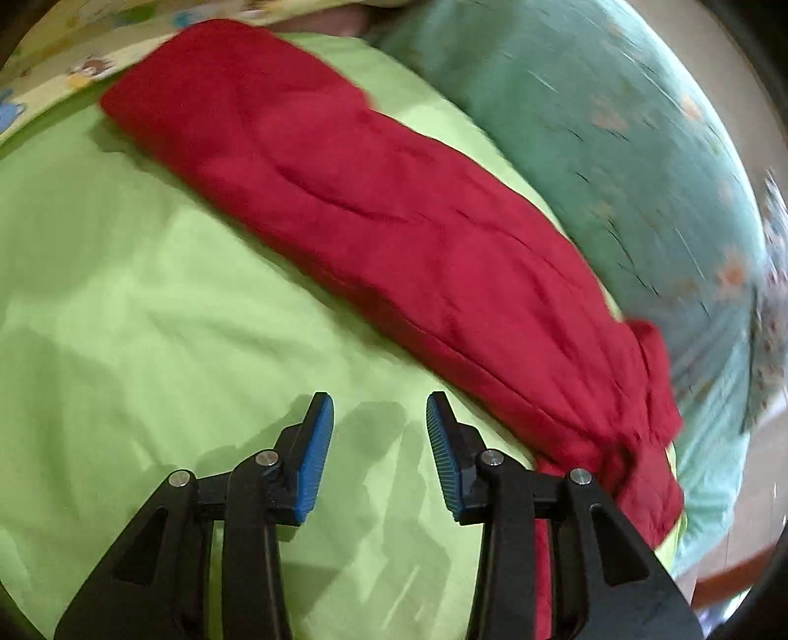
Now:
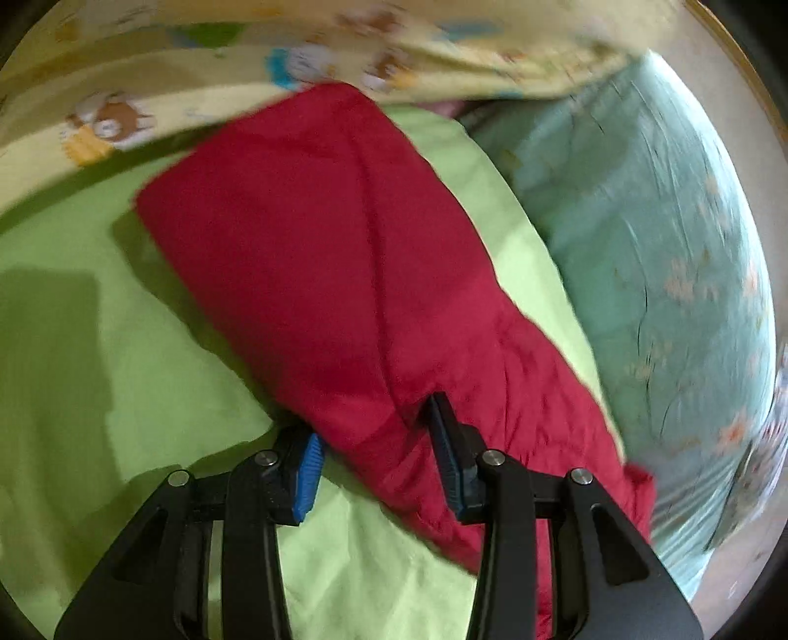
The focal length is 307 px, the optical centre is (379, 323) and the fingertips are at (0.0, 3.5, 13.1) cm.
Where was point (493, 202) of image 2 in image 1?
[396, 84]
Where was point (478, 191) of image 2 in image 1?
[379, 77]
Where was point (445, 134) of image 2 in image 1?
[343, 46]
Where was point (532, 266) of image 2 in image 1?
[448, 125]
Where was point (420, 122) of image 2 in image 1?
[315, 40]
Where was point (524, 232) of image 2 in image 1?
[435, 103]
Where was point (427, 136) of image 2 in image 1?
[323, 47]
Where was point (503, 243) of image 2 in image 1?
[409, 109]
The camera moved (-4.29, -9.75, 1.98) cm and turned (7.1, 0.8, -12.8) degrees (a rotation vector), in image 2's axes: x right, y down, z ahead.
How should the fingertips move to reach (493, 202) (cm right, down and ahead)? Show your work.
In image 1: (396, 84)
Lens distortion: too large to triangulate
Estimated depth ≈ 27.1 cm
Right of the camera ≈ 11.2 cm
Down from the camera ≈ -11.9 cm
From the fingertips = (right, down, depth) - fingertips = (11.2, -11.9, 27.1) - (0.0, 3.5, 13.1) = (11.2, -15.4, 14.0) cm
Would closing now pinch that exact spot? no
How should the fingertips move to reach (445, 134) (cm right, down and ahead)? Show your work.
In image 1: (343, 46)
Lens distortion: large, but it mostly cancels out here
With the camera's turn undone = (343, 46) rotated by (-7.1, -0.8, 12.8) degrees = (395, 107)
Parallax in x = 395 - 445 = -50 px
Pixels from centre = 395 - 379 = 16 px
Depth = (focal length * move right - pixels from centre * move ahead) / parallax = (307 * (-4.29) - 16 * 1.98) / (-50) = (-1317.03 - 31.68) / (-50) = -1348.71 / (-50) = 27.0 cm
Right of the camera ≈ 6.9 cm
Down from the camera ≈ -19.6 cm
From the fingertips = (right, down, depth) - fingertips = (6.9, -19.6, 27.0) - (0.0, 3.5, 13.1) = (6.9, -23.1, 13.9) cm
Would closing now pinch that exact spot? no
